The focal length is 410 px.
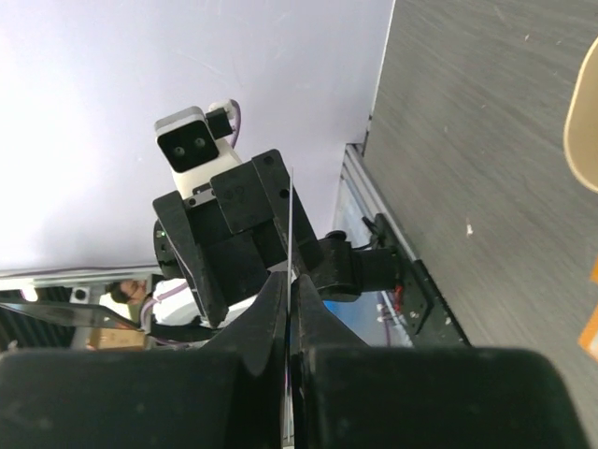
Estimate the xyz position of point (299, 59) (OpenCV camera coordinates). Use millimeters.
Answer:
(1, -281, 691)

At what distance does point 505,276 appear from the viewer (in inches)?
15.00

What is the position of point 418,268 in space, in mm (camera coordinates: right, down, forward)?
(161, 60, 546)

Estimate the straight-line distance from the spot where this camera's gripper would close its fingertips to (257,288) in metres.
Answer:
0.175

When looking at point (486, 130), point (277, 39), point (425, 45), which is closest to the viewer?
point (486, 130)

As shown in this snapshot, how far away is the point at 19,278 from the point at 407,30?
932mm

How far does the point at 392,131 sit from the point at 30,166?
0.648 metres

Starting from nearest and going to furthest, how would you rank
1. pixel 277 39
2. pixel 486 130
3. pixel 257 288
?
pixel 257 288 < pixel 486 130 < pixel 277 39

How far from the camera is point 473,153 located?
0.423m

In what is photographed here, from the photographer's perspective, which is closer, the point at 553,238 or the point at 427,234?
the point at 553,238

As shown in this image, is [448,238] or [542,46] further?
[448,238]

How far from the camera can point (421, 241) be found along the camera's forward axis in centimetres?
54.0

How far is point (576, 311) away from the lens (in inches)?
12.01

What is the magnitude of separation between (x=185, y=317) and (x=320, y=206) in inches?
16.41

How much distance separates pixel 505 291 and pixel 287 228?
0.750ft

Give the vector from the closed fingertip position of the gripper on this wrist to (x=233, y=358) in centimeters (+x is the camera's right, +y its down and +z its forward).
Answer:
(-0.3, -0.7, -11.0)

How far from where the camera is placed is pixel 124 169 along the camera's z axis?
2.521 ft

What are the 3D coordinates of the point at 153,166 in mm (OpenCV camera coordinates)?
(-278, -111, 773)

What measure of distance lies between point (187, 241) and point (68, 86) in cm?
52.4

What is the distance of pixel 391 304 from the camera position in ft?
2.057

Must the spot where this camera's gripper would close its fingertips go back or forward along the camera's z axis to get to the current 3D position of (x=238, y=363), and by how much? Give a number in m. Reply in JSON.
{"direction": "back", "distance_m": 0.109}

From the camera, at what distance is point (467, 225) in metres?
0.438

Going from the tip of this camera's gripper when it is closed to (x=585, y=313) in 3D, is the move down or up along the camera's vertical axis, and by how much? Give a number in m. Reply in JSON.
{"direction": "down", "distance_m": 0.047}

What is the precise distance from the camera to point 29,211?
79.8 cm

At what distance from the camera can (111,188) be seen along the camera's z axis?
0.789 meters

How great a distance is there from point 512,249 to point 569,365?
10.6 centimetres

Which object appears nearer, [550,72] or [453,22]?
[550,72]
